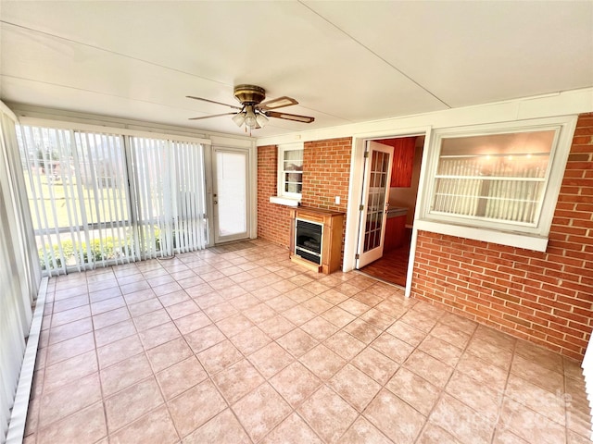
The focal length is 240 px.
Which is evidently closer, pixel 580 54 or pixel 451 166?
pixel 580 54

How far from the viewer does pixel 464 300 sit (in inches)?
106

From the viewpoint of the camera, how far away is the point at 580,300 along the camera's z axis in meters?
2.06

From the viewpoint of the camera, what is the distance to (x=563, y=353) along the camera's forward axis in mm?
2160

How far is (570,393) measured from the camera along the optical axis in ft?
5.79

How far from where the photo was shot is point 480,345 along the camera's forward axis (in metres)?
2.24

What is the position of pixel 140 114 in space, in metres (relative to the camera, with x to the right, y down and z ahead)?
(-2.19, -1.51, 3.31)

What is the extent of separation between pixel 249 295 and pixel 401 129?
2852 millimetres

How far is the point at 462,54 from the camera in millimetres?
1443

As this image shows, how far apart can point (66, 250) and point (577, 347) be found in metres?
6.01

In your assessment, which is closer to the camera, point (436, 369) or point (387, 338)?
point (436, 369)

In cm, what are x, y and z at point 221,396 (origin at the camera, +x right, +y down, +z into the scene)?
(-53, 123, 166)

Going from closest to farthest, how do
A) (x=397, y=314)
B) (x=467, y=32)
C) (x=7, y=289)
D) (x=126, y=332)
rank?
(x=467, y=32) < (x=7, y=289) < (x=126, y=332) < (x=397, y=314)

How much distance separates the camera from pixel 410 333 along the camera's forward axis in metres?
2.38

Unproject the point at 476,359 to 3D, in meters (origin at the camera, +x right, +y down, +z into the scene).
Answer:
(1.58, 1.20, 2.07)

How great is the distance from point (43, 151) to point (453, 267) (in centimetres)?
531

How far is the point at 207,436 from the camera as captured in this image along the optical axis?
1.40 meters

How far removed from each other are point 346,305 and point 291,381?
1.26 m

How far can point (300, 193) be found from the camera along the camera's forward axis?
466 centimetres

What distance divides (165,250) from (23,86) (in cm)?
271

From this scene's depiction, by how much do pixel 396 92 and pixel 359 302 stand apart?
7.62 ft

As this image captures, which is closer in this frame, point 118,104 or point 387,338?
point 387,338

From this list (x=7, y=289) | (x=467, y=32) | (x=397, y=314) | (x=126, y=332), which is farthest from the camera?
(x=397, y=314)
